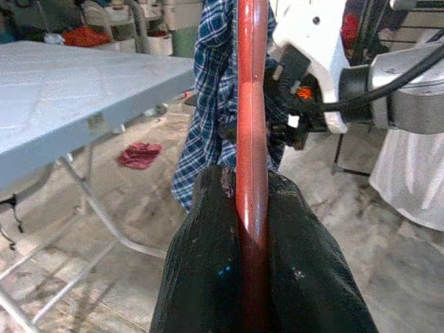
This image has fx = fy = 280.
Relative to the camera, point 326,206 sits at a depth of 128.3 centimeters.
Between point 400,249 and point 248,195, the one closer to the camera is point 248,195.
Relative to point 199,65, point 386,319 is further back by 56.7 centimeters.
The Euclidean distance from point 400,249 to point 291,207 measures 124.3 centimeters.
